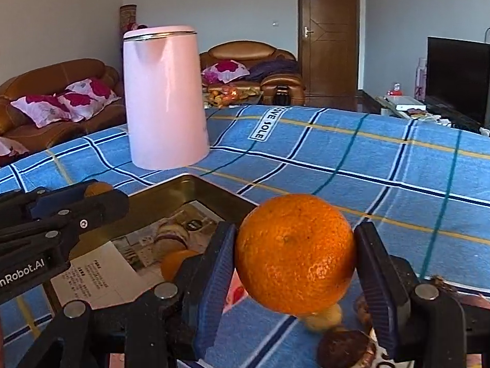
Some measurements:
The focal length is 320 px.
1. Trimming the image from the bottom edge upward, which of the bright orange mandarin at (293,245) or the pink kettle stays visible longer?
The pink kettle.
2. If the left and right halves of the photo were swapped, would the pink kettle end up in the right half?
Yes.
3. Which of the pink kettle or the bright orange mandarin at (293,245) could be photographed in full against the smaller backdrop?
The bright orange mandarin.
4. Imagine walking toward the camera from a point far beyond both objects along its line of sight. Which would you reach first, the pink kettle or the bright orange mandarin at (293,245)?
The pink kettle.
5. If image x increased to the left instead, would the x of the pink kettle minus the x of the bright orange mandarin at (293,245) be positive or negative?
Positive.
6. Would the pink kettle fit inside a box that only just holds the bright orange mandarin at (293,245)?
No.
